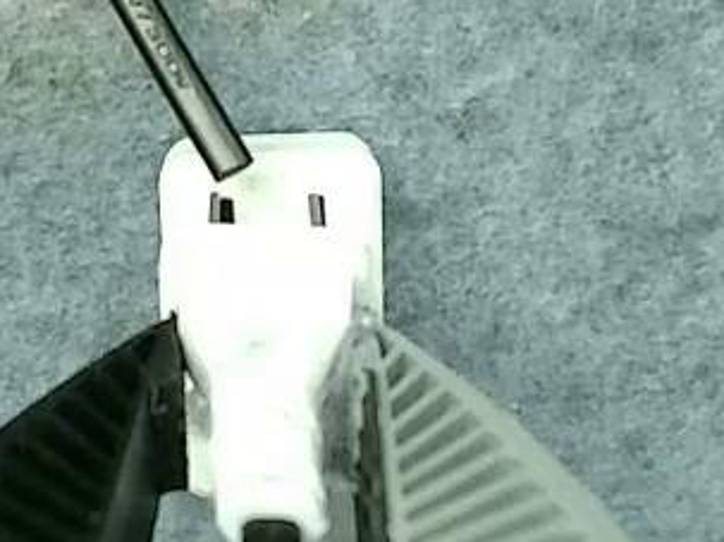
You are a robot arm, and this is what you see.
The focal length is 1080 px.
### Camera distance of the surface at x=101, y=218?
roughly 158 mm

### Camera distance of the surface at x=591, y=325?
roughly 176 mm

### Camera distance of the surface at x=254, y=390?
roughly 124 mm

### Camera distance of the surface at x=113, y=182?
roughly 157 mm

